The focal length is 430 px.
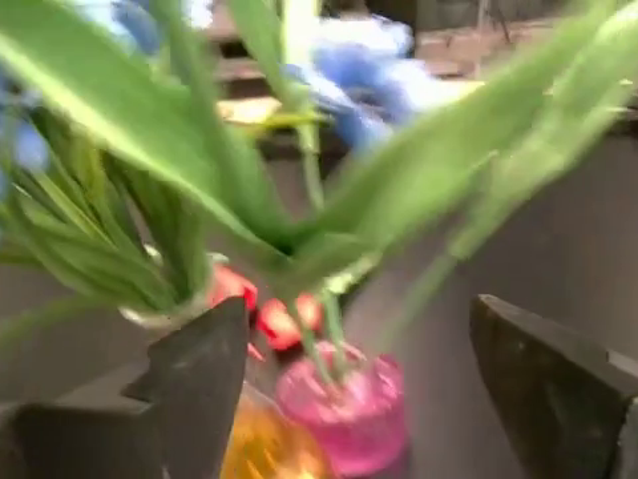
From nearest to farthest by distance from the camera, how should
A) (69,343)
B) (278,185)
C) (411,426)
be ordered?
(411,426), (69,343), (278,185)

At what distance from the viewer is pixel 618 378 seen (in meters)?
0.063

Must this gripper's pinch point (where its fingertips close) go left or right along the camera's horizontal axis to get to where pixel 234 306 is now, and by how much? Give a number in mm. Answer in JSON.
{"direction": "left", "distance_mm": 31}

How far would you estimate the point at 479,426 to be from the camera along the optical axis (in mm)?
267

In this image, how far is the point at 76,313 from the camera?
1.308ft

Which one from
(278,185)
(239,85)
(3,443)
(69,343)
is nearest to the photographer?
(3,443)

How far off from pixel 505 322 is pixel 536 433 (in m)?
0.021

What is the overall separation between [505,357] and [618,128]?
53.7cm

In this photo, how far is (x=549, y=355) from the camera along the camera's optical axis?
0.074m

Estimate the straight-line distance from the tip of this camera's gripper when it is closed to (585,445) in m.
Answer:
0.054

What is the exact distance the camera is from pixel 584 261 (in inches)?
13.94

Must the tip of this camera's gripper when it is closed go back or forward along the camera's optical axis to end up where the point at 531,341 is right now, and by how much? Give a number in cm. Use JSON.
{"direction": "back", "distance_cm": 3.0}

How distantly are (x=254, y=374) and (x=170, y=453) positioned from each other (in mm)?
267

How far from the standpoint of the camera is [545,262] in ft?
1.179

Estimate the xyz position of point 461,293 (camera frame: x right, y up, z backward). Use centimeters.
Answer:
(11.6, -4.4, -34.8)

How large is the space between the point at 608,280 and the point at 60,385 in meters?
0.440

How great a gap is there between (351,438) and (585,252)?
0.268 meters

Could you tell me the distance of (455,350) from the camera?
310 millimetres

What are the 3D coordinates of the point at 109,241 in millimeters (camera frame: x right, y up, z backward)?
(-75, -1, -156)

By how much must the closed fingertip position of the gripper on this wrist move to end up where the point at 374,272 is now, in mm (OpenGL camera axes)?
(36, -10, -272)

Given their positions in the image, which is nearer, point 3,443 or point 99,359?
point 3,443

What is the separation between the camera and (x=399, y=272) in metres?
0.376

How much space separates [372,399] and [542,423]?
0.151 meters

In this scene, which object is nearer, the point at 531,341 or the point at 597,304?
the point at 531,341

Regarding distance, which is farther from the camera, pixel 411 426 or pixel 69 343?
pixel 69 343

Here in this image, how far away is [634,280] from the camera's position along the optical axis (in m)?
0.333

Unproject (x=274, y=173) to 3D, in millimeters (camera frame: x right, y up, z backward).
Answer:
(-54, 81, -532)
